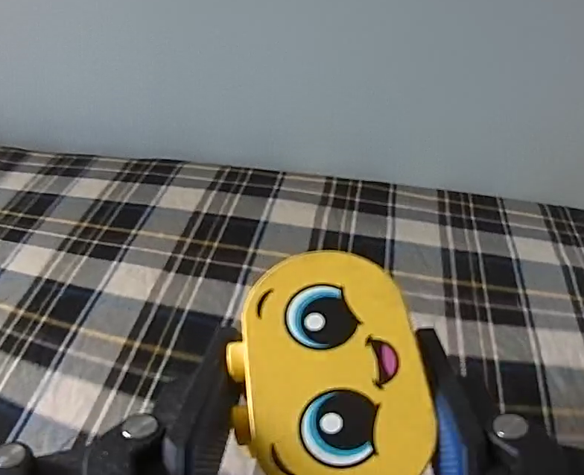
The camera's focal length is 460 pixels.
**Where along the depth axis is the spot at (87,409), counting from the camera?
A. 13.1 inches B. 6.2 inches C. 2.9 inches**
B

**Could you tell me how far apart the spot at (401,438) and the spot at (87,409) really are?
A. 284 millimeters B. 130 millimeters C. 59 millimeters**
B

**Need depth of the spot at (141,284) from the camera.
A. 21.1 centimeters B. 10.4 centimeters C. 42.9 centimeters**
A

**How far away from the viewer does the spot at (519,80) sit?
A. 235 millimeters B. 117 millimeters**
A

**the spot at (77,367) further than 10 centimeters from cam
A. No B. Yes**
B

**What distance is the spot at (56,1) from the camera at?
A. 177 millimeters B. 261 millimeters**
B

